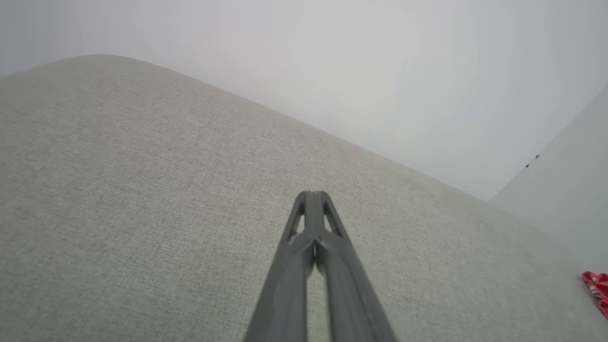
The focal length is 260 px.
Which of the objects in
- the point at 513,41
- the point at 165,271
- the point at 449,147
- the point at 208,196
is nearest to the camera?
the point at 165,271

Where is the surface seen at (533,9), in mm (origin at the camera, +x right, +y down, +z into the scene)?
(484, -340, 497)

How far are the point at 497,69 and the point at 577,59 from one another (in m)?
0.194

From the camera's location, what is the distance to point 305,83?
1.977ft

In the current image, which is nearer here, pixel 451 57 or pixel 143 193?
pixel 143 193

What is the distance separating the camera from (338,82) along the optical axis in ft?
1.968

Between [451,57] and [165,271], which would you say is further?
[451,57]

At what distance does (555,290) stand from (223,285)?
463 millimetres

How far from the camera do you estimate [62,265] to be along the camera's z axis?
166 mm

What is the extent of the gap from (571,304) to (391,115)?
1.556 ft

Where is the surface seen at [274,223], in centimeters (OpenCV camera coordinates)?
(-2.8, 4.9, 25.3)

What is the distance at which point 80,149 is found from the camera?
9.43 inches

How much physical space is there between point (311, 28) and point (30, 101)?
46.7cm

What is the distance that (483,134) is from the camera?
0.665 m

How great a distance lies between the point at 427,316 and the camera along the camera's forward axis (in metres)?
0.240

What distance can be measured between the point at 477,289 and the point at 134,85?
19.97 inches

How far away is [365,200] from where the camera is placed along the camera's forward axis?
1.097ft

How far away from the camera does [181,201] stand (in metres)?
0.234

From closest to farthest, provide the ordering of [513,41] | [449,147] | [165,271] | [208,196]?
[165,271] → [208,196] → [513,41] → [449,147]

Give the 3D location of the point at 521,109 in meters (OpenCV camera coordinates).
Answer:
(0.553, -0.155, 0.624)

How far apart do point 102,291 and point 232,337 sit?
0.086m

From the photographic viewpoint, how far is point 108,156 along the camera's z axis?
0.244 meters

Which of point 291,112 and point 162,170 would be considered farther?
point 291,112
